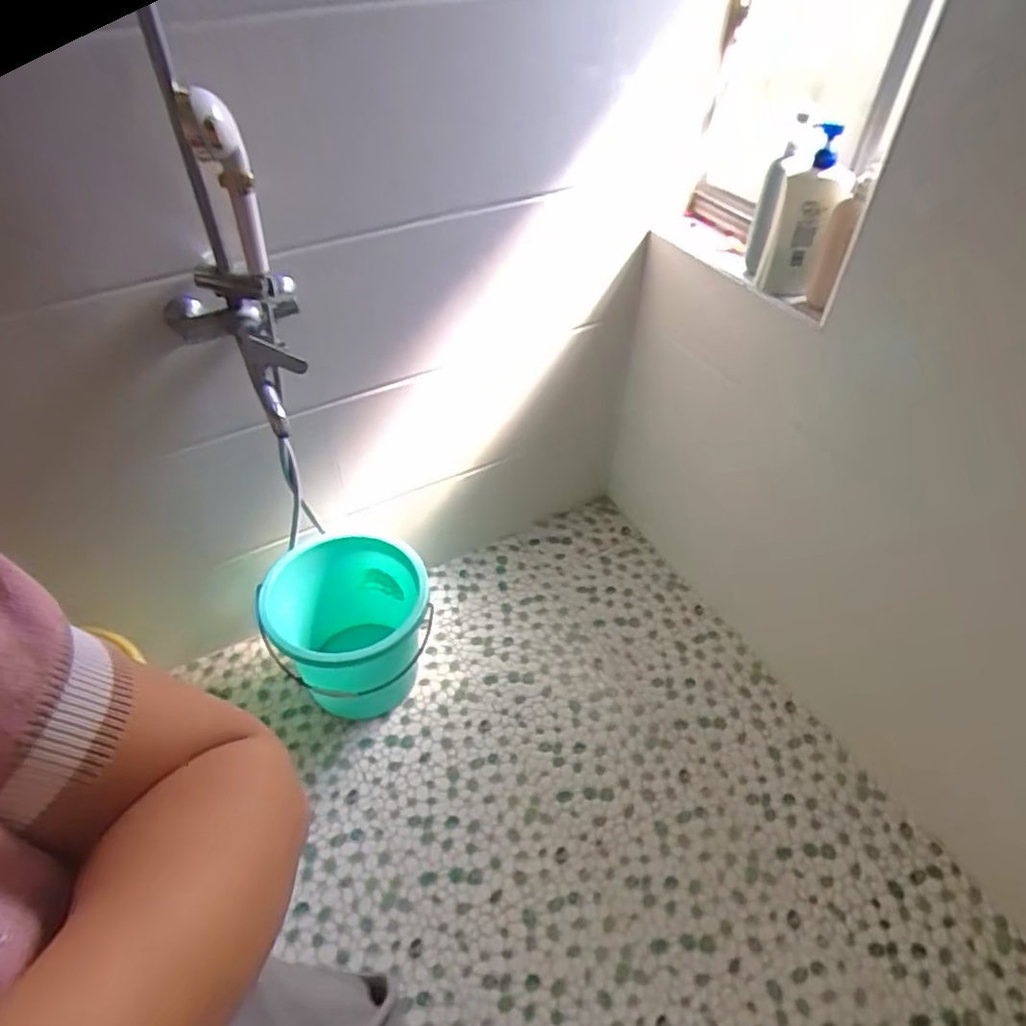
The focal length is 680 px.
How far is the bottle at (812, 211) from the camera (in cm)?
114.7
